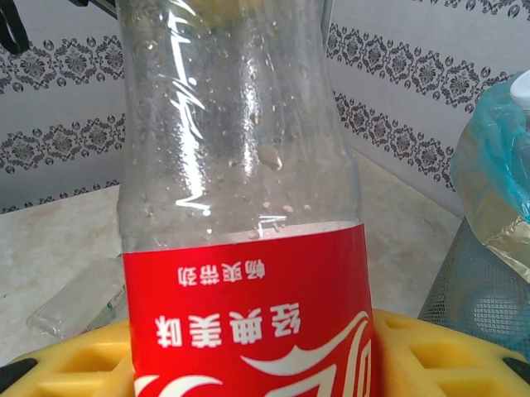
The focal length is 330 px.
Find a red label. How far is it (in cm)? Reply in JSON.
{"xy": [267, 318], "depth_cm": 5.4}
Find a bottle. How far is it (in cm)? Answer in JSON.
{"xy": [242, 231], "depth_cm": 6.0}
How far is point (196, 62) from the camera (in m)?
0.068
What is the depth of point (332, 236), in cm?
6.1
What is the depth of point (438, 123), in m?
0.561
